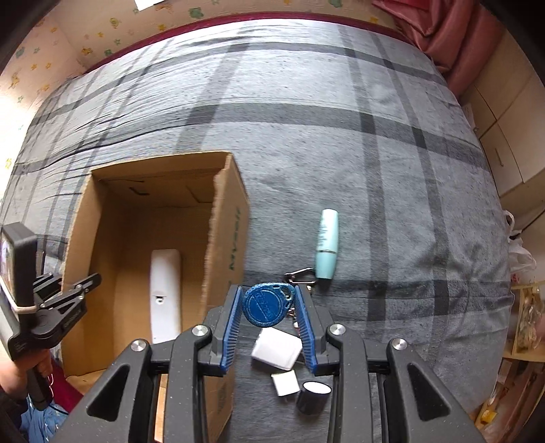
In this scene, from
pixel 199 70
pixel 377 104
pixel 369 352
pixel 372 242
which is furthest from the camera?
pixel 199 70

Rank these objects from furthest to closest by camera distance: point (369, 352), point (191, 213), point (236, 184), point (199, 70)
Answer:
point (199, 70) → point (191, 213) → point (236, 184) → point (369, 352)

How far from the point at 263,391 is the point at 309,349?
0.706 ft

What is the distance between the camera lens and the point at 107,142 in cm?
36.8

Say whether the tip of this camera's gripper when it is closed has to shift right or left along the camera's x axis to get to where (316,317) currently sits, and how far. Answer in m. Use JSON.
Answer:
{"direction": "right", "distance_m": 0.020}

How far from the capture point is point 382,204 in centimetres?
27.1

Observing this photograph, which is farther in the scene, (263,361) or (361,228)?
(361,228)

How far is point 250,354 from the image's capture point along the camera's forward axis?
0.771 feet

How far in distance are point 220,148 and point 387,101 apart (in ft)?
1.19

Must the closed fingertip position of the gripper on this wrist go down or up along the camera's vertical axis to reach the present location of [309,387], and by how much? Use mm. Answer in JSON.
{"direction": "down", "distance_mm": 147}

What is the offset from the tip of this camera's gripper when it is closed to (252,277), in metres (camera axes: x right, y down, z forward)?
(-0.022, 0.015, 0.132)

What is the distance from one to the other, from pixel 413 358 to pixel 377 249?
0.737 feet

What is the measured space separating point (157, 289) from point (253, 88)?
40.3 cm

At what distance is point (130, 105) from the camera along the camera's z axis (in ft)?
1.30

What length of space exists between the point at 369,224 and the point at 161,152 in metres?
0.37

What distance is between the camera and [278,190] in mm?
289

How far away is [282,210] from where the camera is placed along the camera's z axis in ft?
0.93

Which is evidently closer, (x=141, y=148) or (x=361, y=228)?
(x=361, y=228)

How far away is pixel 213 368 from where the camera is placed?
0.06 metres

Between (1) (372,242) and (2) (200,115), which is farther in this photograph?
(2) (200,115)

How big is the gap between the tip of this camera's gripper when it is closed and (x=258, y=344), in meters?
0.13

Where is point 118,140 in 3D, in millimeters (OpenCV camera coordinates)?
(-357, -226, 363)

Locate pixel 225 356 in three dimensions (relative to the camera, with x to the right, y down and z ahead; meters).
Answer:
(-0.016, 0.044, 0.067)

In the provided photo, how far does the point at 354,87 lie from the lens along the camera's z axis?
340mm

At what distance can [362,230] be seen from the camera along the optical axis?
0.26 m

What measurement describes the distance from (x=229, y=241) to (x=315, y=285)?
127 mm

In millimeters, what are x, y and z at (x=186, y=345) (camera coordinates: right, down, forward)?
(-30, 40, 65)
